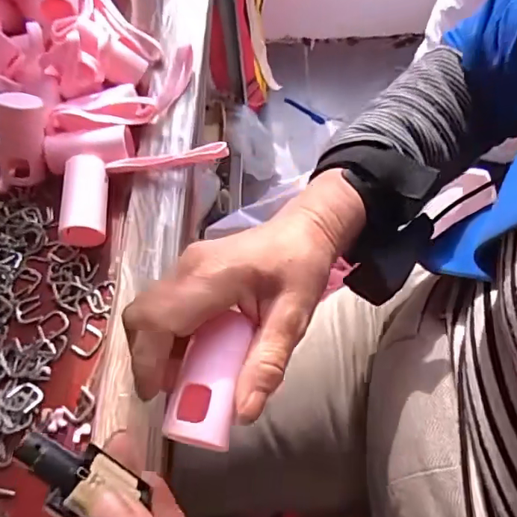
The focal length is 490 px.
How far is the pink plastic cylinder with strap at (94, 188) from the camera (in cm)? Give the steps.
Edge pixels: (64, 168), (228, 153)
True span ≈ 12.1 cm
Span in pixels = √((228 − 64)² + (168 − 153)²) = 165 px
Distance = focal length × true span ÷ span in pixels = 490 × 12.1 ÷ 165 = 35.9 cm
